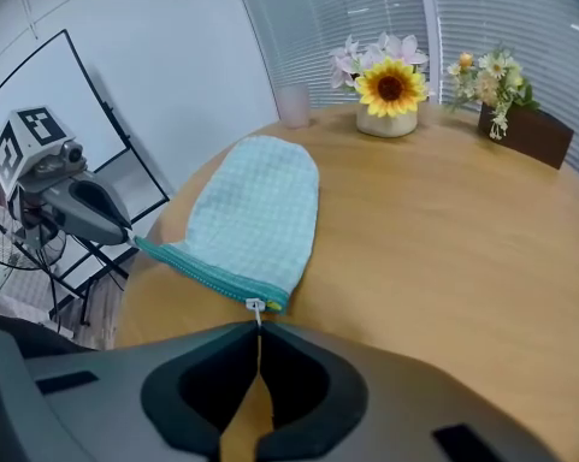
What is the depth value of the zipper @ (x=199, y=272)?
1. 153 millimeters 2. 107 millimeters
1.
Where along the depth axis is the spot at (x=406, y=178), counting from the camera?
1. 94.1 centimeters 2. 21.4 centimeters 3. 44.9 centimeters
2.
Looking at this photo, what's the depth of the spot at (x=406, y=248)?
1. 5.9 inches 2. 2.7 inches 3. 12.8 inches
1.
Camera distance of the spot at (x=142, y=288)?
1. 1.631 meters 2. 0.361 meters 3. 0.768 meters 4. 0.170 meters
4.
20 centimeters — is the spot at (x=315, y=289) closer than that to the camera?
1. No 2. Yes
2.
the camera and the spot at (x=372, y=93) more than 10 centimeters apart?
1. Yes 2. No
1.
